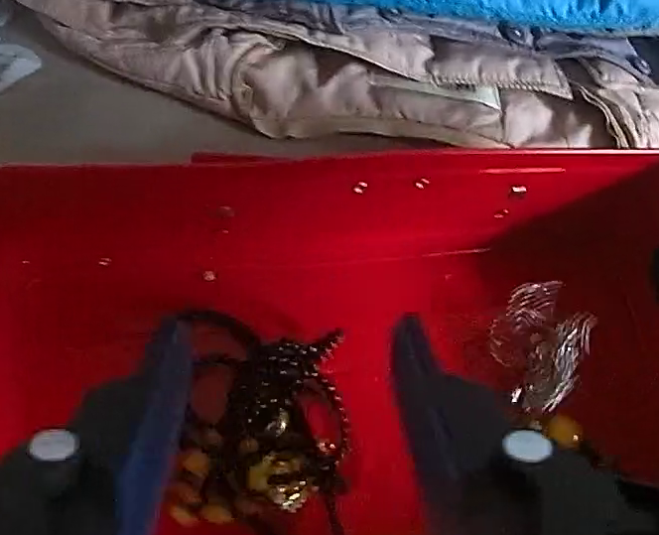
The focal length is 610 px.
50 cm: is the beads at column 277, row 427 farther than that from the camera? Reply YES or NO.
NO.

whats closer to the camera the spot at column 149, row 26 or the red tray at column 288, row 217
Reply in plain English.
Of the spot at column 149, row 26 and the red tray at column 288, row 217, nearest the camera position is the red tray at column 288, row 217.

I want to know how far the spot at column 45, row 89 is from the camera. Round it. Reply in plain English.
The camera is separated from the spot at column 45, row 89 by 23 cm.

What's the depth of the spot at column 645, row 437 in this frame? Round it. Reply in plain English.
The spot at column 645, row 437 is at a depth of 22 cm.

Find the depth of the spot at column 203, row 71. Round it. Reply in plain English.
Along the camera's viewing axis, the spot at column 203, row 71 is 24 cm out.

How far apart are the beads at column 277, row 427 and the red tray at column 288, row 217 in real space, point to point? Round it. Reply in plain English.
Measured in 3D, the distance from the beads at column 277, row 427 to the red tray at column 288, row 217 is 7 cm.

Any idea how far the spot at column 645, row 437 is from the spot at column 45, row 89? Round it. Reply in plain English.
The spot at column 45, row 89 lies at a distance from the spot at column 645, row 437 of about 29 cm.

